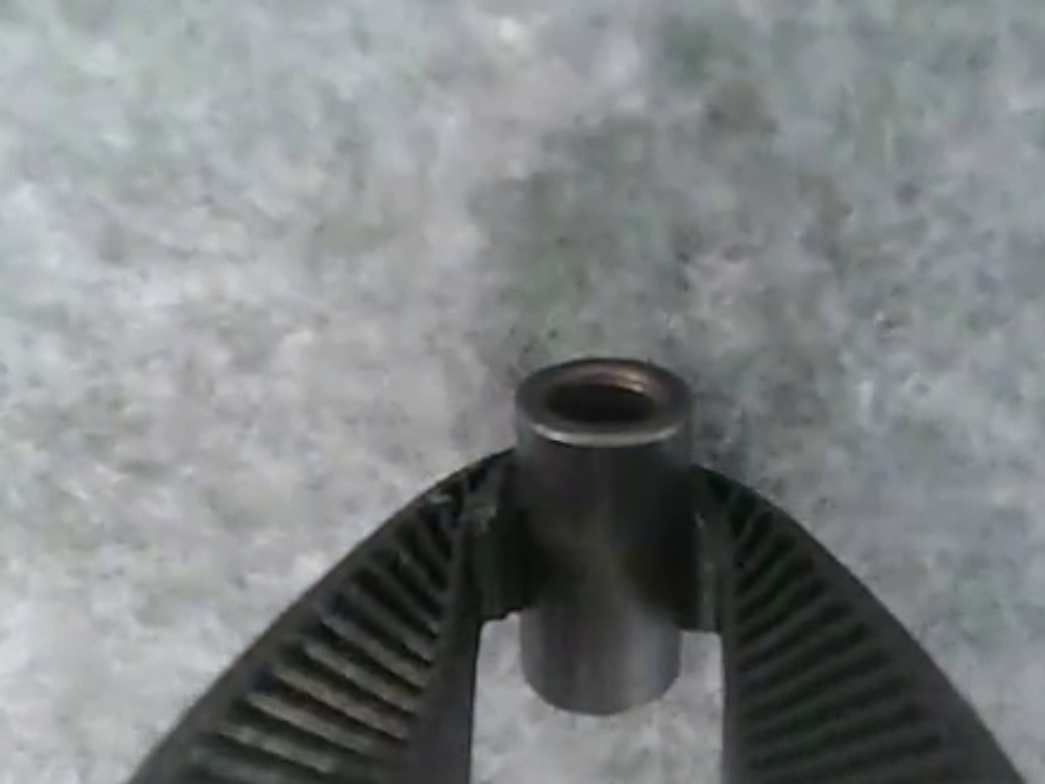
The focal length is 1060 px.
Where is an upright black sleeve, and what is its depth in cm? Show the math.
Location: (603, 582)
Edges: (602, 358), (619, 713)
Size in the image = sqrt((619 - 602)^2 + (713 - 358)^2) = 355 px
Actual size: about 3.9 cm
Distance = focal length * actual size / size in the image = 1060 * 3.9 / 355 = 11.6 cm
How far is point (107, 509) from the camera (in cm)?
12.3
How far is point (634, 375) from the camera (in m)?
0.114
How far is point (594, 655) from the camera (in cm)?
11.3
